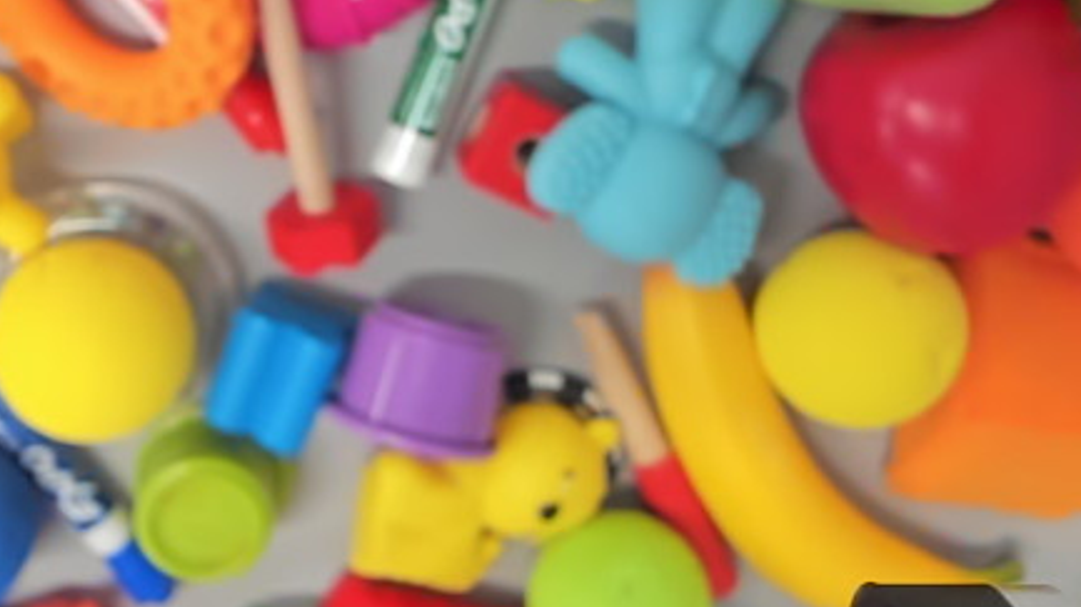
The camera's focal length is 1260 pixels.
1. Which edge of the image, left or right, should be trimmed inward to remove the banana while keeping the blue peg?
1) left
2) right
2
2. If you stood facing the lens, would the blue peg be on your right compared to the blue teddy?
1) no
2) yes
2
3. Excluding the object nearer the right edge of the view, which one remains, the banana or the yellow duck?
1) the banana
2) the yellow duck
2
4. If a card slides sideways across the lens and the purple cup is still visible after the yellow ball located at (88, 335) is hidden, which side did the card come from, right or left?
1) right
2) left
2
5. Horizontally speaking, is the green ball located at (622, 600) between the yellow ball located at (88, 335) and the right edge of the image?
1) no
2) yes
2
